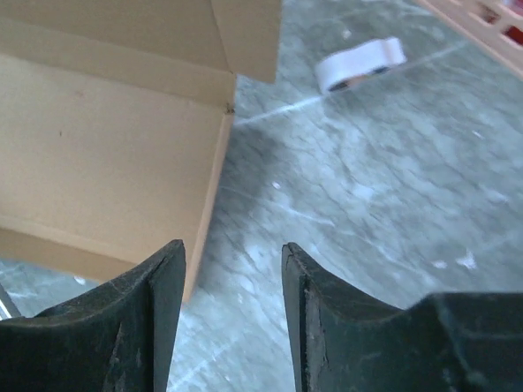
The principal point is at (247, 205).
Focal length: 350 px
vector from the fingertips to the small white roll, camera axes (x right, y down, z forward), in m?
(0.076, -0.102, 0.046)
